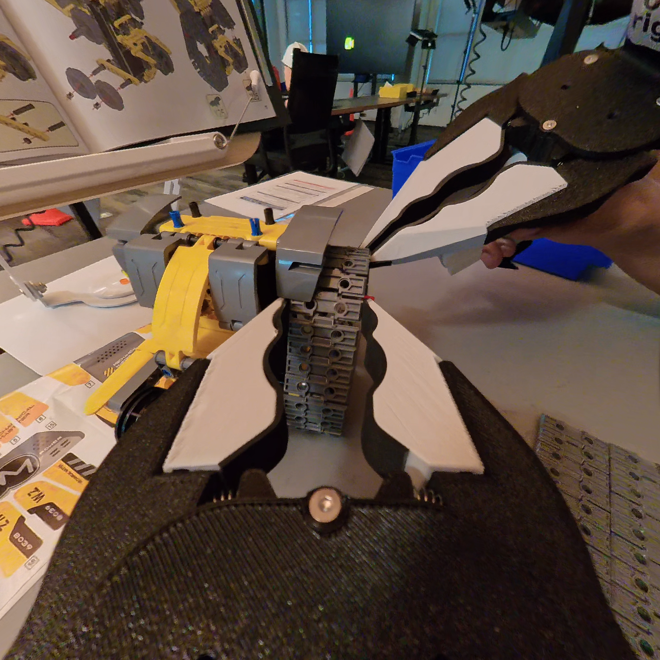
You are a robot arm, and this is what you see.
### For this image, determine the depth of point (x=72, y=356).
around 239 millimetres

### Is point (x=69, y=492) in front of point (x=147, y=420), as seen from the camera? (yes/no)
no

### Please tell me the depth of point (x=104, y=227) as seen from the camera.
around 2189 millimetres

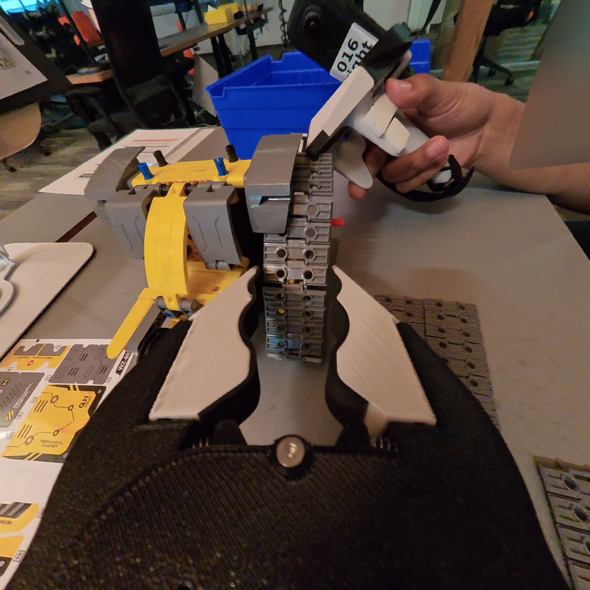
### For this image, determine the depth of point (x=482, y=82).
around 2638 millimetres

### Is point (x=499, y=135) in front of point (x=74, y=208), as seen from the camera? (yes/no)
yes

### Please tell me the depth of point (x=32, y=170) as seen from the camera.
around 2594 millimetres

